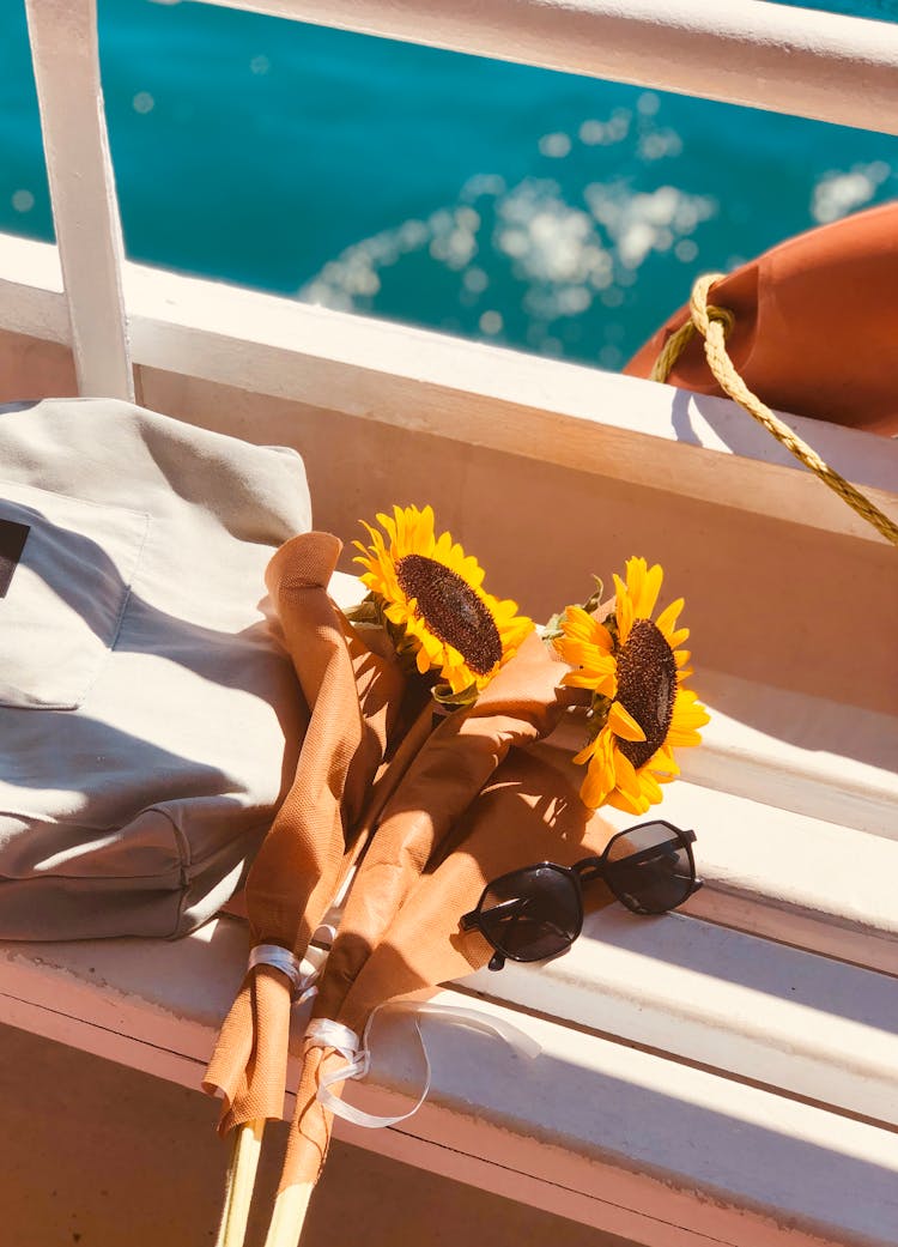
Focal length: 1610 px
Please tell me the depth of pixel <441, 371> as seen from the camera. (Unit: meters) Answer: Around 1.158 m
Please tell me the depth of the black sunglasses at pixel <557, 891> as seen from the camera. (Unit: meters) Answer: Around 0.885 m
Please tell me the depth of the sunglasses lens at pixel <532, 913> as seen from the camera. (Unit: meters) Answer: Around 0.879 m
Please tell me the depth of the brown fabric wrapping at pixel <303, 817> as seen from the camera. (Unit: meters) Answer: Around 0.868 m
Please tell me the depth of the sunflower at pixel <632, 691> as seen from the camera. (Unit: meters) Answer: Around 0.921 m
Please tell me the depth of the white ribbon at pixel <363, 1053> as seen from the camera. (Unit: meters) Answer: Around 0.837 m
